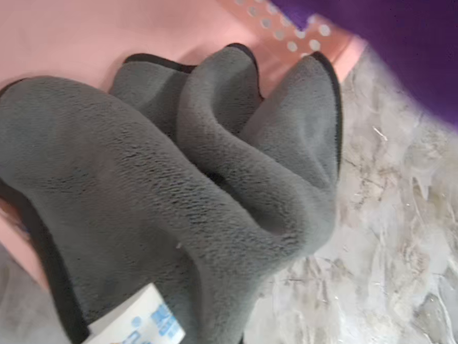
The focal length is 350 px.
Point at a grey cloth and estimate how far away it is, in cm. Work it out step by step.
Location: (169, 180)
Endpoints: (37, 249), (335, 186)
Size in the image = √((335 − 37)² + (249 − 186)²) = 305 px
Physical size ≈ 13.9 cm
Distance = focal length × physical size / size in the image = 350 × 13.9 / 305 = 16.0 cm
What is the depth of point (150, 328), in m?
0.134
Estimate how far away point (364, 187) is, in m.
0.295
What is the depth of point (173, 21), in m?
0.292
